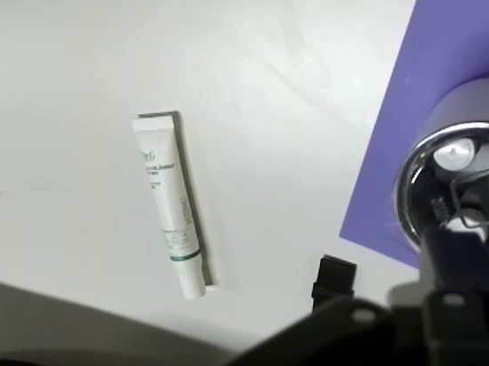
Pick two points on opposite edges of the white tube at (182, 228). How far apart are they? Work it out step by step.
True span ≈ 14.4 cm
Endpoints: (151, 115), (201, 296)
Span in the image = √((201 − 151)² + (296 − 115)²) = 188 px
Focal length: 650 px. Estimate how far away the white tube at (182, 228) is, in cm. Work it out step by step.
Depth = focal length × true span / span in the image = 650 × 14.4 / 188 = 49.8 cm
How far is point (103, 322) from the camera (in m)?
0.570
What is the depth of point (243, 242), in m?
0.494
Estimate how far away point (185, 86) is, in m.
0.455
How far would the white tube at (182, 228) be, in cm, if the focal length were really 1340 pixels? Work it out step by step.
Depth = focal length × true span / span in the image = 1340 × 14.4 / 188 = 102.6 cm
